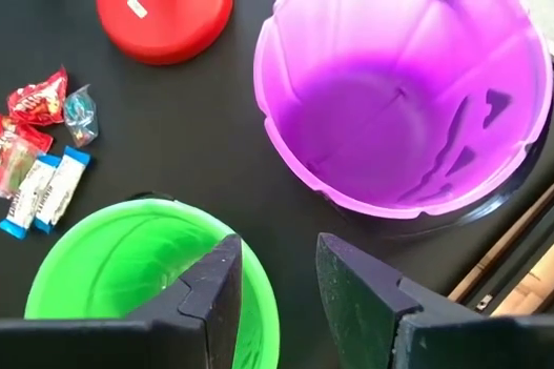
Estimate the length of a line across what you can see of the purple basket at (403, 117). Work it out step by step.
Actual span ≈ 16.8 cm
Edges: (265, 118), (550, 118)
Span in the image = 550 - 265 = 285 px
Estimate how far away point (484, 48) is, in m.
0.240
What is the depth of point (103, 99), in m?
0.382
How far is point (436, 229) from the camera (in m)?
0.323
